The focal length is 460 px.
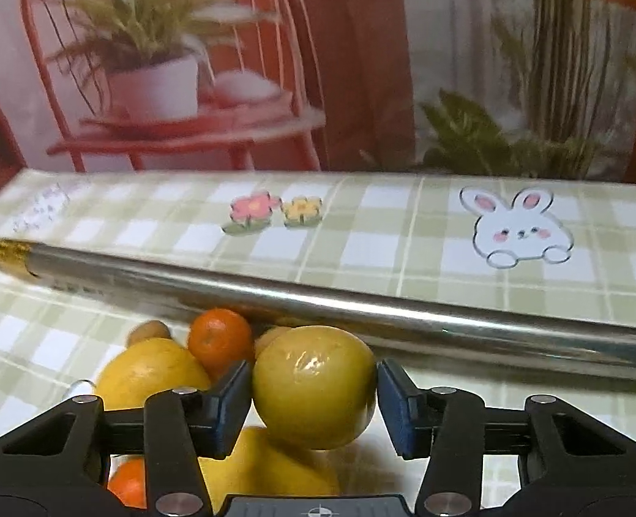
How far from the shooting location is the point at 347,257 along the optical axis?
1.007ft

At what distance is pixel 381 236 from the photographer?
0.318 metres

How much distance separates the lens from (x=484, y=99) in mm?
492

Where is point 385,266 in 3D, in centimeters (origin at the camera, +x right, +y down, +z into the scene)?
(4.4, 0.5, 29.6)

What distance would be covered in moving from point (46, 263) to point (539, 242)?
1.226 feet

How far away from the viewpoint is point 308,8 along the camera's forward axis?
460mm

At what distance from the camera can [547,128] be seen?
1.606 ft

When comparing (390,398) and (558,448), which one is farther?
(390,398)

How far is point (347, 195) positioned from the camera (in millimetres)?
361

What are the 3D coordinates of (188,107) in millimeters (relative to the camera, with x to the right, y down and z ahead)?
(-173, -203, 577)

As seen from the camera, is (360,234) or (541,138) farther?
(541,138)

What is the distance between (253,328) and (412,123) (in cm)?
38.3

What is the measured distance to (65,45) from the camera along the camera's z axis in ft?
1.733

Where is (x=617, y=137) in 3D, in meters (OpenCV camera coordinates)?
(0.364, -0.148, 0.457)

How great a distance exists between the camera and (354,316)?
0.238m

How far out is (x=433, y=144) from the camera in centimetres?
55.2

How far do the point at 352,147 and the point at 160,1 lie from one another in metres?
0.311

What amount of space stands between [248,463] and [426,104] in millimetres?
469

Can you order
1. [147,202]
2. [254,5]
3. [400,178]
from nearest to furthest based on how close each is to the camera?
[400,178] < [147,202] < [254,5]

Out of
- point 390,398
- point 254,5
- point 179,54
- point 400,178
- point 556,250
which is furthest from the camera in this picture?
point 179,54

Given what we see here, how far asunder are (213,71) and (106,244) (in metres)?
0.284

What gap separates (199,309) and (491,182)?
249 millimetres
